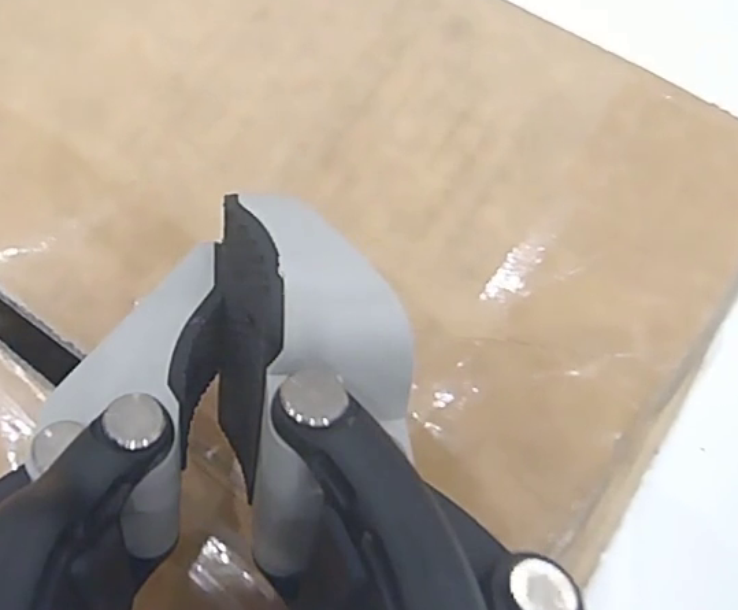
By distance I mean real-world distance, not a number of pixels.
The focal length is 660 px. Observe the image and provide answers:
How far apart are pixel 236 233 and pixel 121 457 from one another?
0.144 feet

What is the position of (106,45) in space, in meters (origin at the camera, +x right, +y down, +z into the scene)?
(-0.063, -0.061, 0.143)

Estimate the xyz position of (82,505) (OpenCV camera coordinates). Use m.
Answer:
(-0.032, 0.023, 0.070)

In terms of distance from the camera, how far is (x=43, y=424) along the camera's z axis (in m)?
0.082

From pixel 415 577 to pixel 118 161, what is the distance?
0.351 feet

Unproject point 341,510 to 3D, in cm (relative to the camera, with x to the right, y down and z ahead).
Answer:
(-0.4, 2.4, 7.9)

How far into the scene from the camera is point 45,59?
0.140 m

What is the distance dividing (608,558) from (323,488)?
0.233 m

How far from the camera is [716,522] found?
0.289 m

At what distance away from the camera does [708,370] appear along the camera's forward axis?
0.306 meters

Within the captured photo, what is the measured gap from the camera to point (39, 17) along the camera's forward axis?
143 millimetres

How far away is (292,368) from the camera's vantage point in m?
0.089

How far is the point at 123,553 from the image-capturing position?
3.15 inches

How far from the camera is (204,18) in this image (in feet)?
0.488

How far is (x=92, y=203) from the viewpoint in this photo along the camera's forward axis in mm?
133
